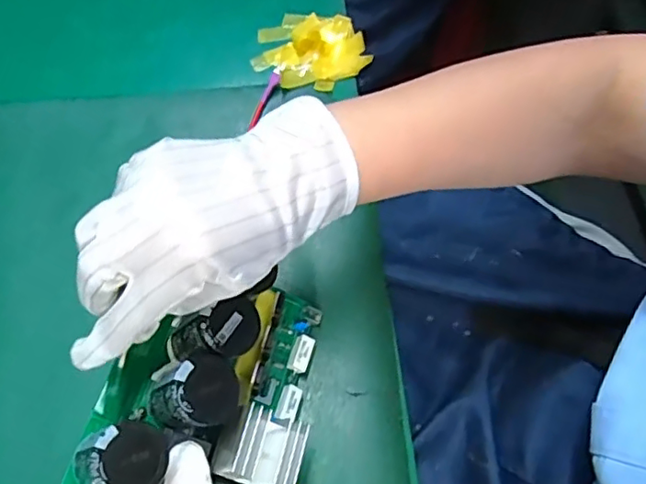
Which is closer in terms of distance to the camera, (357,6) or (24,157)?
(24,157)

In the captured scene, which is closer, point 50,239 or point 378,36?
point 50,239

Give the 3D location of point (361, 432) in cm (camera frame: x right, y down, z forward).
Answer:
(2.3, 11.8, 36.5)

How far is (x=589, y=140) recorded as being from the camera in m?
0.34

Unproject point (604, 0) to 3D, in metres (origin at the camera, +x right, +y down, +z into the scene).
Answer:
(0.578, -0.498, 1.236)

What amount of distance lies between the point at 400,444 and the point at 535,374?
147mm

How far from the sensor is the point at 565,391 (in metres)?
0.43

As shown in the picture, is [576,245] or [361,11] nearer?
[576,245]

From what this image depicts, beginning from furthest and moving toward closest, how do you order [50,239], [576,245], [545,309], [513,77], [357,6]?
[357,6] → [576,245] → [545,309] → [50,239] → [513,77]

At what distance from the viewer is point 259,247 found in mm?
276

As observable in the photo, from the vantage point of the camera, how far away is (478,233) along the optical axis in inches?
23.66

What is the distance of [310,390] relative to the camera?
37.5cm

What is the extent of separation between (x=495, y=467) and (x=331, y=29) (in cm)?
36.7

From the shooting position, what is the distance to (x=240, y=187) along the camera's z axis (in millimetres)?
277

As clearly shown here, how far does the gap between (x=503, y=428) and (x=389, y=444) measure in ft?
0.42

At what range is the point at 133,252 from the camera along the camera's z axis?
25.7 cm

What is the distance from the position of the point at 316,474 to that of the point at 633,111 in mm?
271

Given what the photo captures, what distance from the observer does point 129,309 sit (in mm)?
274

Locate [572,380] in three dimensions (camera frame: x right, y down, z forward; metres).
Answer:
(0.180, 0.101, 0.433)

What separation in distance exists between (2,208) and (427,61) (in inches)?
29.67

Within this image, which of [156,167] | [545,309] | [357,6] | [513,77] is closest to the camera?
[156,167]

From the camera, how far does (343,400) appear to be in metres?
0.37

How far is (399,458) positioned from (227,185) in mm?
201
